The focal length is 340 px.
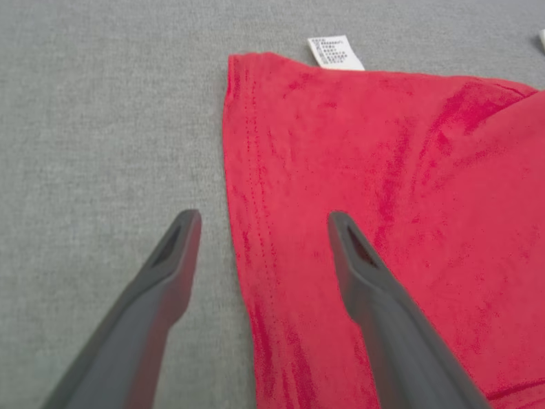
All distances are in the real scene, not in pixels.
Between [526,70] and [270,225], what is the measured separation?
0.22 meters

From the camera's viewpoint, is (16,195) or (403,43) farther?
(403,43)

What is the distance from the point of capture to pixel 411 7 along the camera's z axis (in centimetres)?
24.4

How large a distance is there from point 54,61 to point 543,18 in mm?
370

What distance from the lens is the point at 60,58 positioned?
0.18 meters

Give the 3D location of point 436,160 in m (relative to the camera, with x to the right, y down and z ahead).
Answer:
(0.089, -0.024, 0.180)

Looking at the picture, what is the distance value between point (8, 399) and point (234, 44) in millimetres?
198

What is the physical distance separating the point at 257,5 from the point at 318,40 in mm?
51

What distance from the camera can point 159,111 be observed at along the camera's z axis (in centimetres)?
17.0

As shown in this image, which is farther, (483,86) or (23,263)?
(483,86)

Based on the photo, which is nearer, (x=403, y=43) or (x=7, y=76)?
(x=7, y=76)

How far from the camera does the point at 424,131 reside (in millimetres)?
183

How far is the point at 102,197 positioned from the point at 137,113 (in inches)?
1.87

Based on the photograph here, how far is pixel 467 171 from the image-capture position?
18.1cm

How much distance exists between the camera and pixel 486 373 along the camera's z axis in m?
0.14

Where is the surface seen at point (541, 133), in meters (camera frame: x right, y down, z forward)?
(0.165, -0.043, 0.198)

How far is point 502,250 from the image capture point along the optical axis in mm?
166

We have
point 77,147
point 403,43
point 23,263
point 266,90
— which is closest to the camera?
point 23,263

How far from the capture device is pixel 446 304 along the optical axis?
152 millimetres

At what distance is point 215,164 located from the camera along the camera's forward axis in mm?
162

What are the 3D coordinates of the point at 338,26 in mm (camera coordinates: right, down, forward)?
(44, -119, 220)

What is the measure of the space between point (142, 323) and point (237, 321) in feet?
0.24

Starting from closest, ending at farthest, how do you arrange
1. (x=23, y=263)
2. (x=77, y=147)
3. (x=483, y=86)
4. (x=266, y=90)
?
1. (x=23, y=263)
2. (x=77, y=147)
3. (x=266, y=90)
4. (x=483, y=86)
